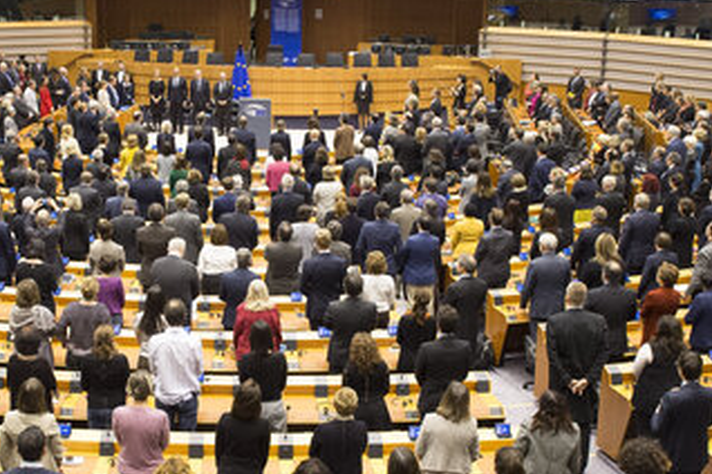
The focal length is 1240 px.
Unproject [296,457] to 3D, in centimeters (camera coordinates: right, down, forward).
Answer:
(-45, 167, 939)

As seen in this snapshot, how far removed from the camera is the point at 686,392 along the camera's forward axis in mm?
8977

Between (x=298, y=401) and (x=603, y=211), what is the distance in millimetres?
3581

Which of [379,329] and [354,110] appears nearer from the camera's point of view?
[379,329]

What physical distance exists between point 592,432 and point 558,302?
4.53ft

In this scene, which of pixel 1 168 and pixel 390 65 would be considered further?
pixel 390 65

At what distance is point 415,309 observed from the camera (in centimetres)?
1001

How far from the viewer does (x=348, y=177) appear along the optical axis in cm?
1661

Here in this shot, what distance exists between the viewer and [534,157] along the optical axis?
60.5ft

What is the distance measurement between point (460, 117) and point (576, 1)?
10.8 meters

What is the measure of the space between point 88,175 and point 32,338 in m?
6.98

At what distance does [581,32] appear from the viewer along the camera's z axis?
3169cm

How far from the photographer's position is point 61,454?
8.37 metres

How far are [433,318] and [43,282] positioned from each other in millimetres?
3587

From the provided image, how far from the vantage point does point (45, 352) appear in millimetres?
9639

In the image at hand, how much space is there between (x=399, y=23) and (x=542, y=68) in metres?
5.68

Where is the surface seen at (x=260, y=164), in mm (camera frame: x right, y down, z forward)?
(-1702, -1295, 21985)

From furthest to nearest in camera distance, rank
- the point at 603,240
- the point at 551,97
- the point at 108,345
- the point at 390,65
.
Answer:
the point at 390,65 > the point at 551,97 > the point at 603,240 > the point at 108,345

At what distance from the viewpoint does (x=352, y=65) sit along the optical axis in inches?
1190

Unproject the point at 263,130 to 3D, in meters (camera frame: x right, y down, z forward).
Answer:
(-2.04, -2.32, 26.97)

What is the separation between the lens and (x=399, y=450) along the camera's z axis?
677cm

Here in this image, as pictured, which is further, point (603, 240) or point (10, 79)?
point (10, 79)

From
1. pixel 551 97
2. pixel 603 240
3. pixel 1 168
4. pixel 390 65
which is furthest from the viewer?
pixel 390 65
